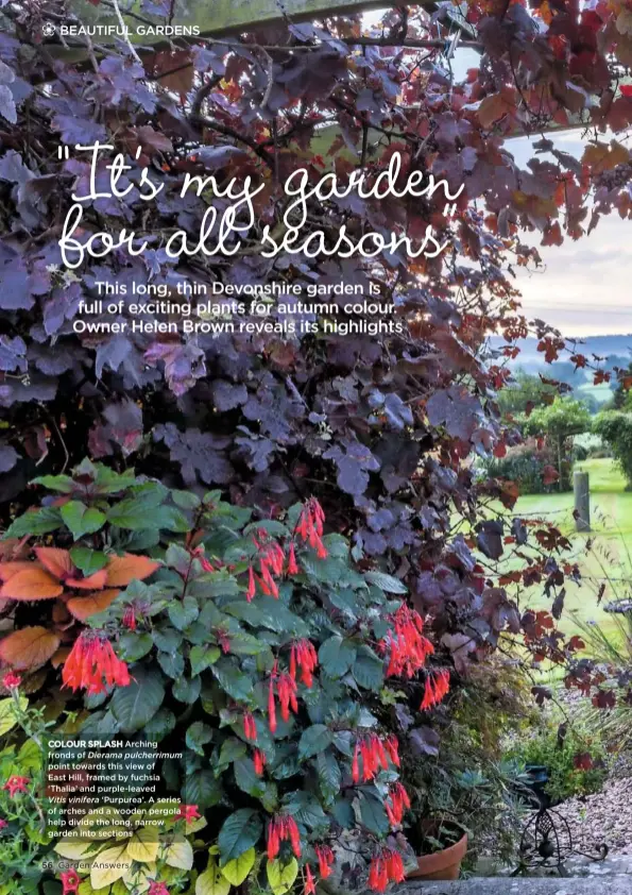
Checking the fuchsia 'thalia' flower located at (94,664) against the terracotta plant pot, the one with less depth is the fuchsia 'thalia' flower.
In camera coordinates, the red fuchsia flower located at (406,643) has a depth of 1.51 meters.
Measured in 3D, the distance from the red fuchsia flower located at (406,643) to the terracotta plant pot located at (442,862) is 0.62 meters.
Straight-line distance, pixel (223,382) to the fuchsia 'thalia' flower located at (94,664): 0.47 meters.
